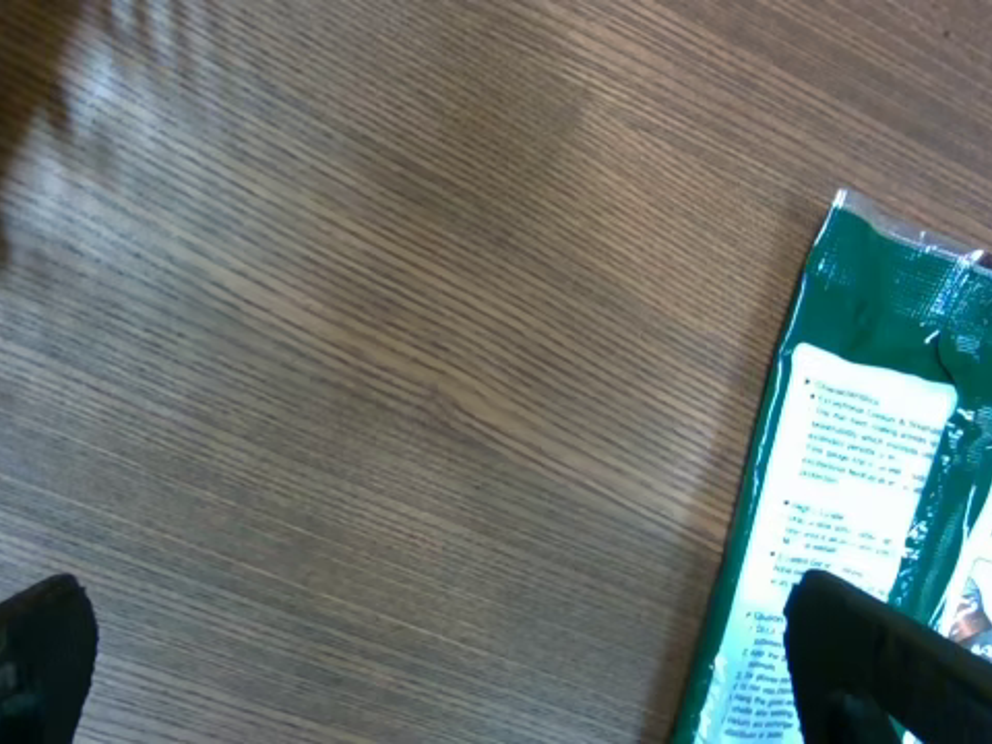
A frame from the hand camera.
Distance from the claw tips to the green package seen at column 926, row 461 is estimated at 18.3 centimeters.
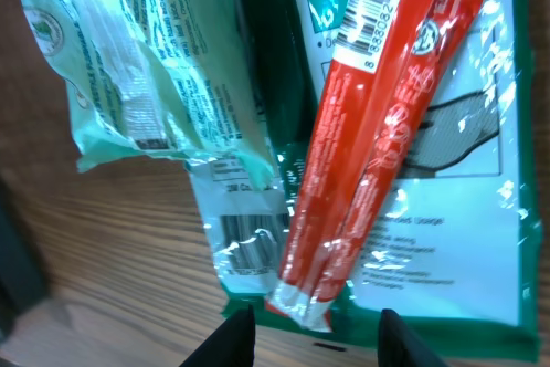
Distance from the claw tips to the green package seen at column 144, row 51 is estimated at 8.8 centimeters.
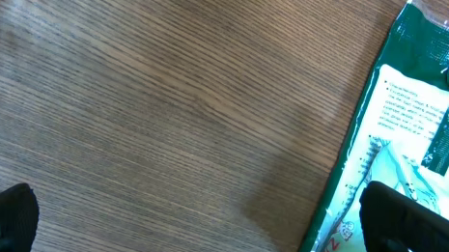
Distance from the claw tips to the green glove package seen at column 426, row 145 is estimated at 18.3 centimeters.
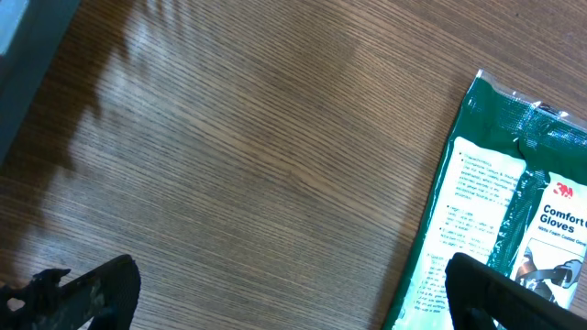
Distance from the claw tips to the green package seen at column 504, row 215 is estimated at 18.0 centimeters.
